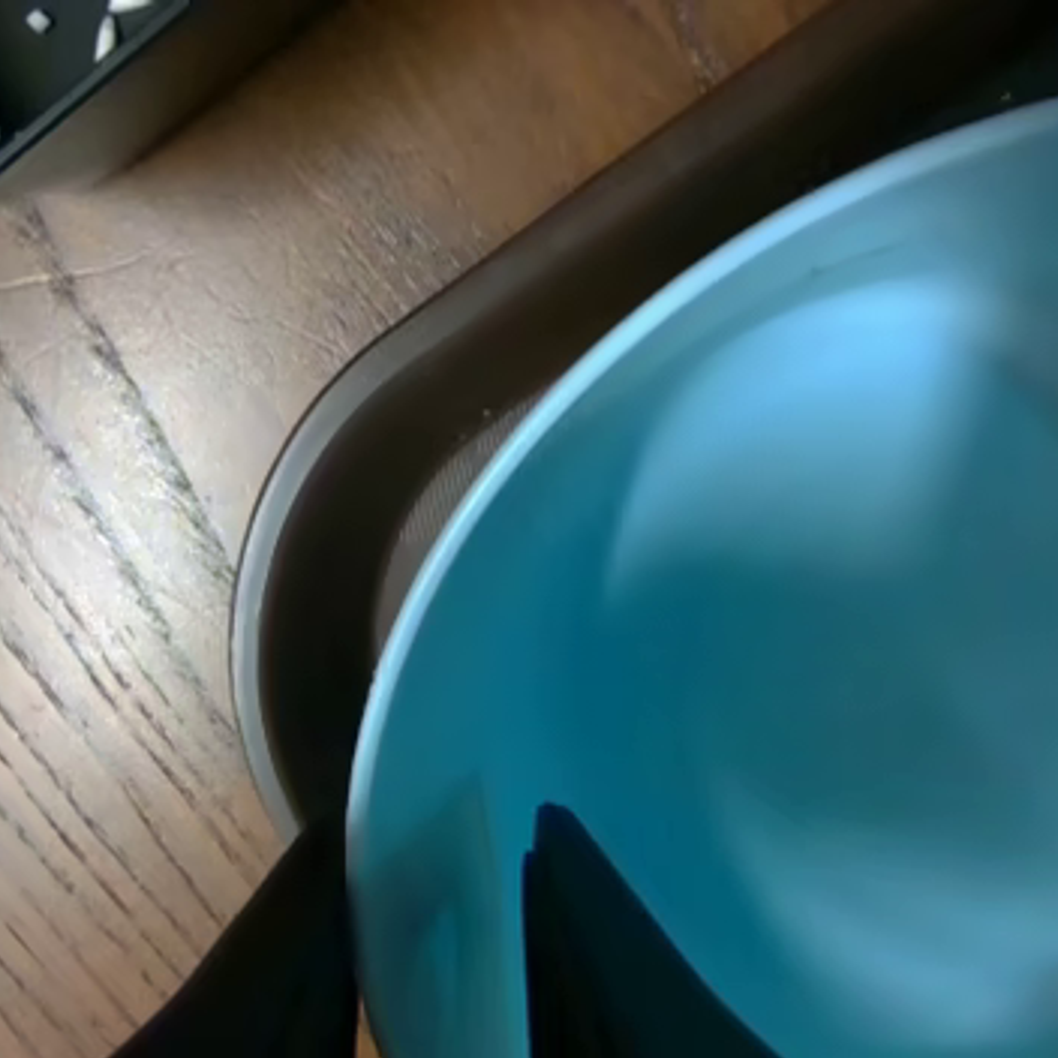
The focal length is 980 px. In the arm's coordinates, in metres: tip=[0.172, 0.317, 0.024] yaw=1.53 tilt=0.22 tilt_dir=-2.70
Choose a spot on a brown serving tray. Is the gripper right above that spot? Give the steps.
Brown serving tray: pixel (894, 70)
Spot straight below the gripper: (418, 894)
Error right in the image ≈ 0.044 m
Error up in the image ≈ 0.078 m
Image right, in the arm's axes = (cos(yaw), sin(yaw)) = (cos(1.53), sin(1.53)) = (0.041, 0.999)
Image up, in the arm's axes = (-sin(yaw), cos(yaw)) = (-0.999, 0.041)
Move = error right · image right + error up · image up = 0.044 · (0.041, 0.999) + 0.078 · (-0.999, 0.041) = (-0.076, 0.047) m
Goal = tip + move = (0.172, 0.317) + (-0.076, 0.047) = (0.096, 0.364) m
Length of the move = √((-0.076)² + 0.047²) = 0.089 m
Lined up (within 0.02 m)? 0.089 ≥ 0.02, so no
